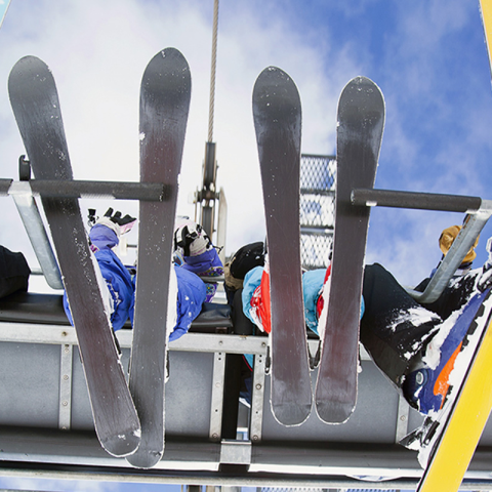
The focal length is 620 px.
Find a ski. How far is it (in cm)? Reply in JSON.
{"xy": [158, 242], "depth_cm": 161.8}
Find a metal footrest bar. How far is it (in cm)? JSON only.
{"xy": [415, 200], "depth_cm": 148.8}
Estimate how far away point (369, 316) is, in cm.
176.8
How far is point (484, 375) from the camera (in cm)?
144.0
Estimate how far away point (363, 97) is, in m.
1.667
